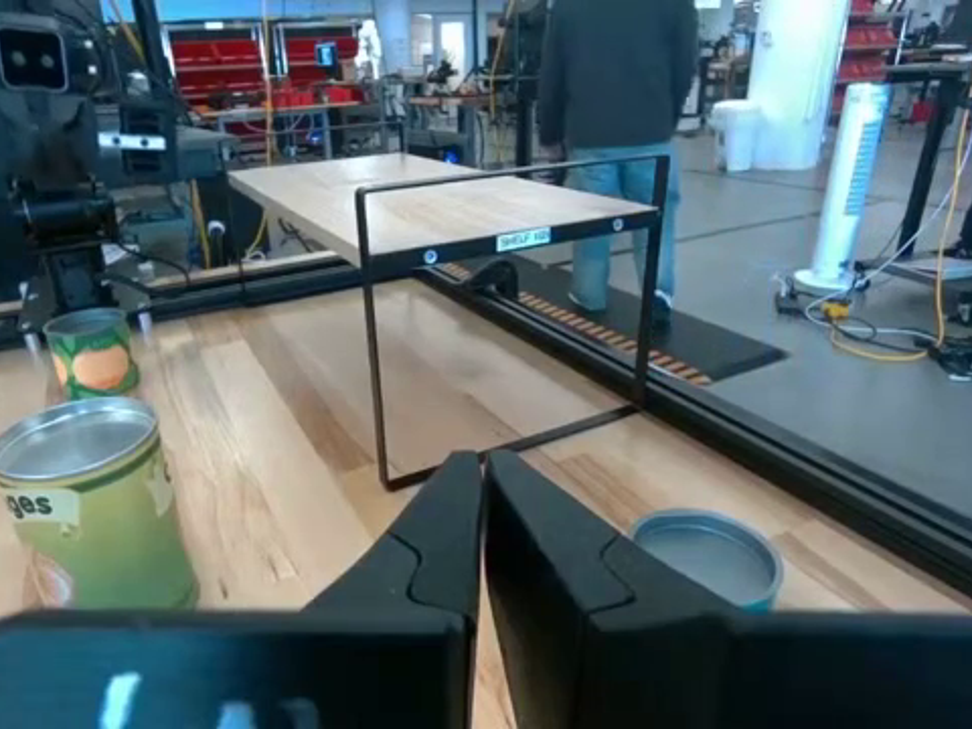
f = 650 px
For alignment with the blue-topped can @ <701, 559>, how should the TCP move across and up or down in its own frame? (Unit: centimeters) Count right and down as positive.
12.3, 13.7
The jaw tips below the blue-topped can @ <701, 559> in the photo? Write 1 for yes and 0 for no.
0
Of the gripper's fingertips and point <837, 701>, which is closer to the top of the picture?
the gripper's fingertips
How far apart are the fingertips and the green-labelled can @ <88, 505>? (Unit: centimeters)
21.8
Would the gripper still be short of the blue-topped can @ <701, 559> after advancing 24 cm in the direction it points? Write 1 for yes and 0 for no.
0
